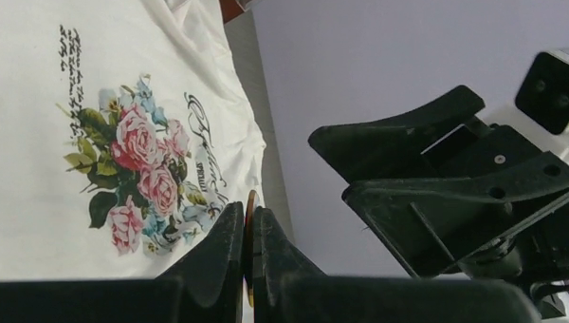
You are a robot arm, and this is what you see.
The depth of pixel <25, 37> exceeds that of pixel <282, 247> by 9 inches.
The depth gap between pixel <15, 137> and the farther pixel <175, 99> is 9 inches.
From the look of it, pixel <345, 22> is 34 inches from the camera.
The distance from pixel <175, 99> to pixel <328, 26> is 18 inches.
From where the picture was taken, pixel <328, 26> is about 35 inches away.
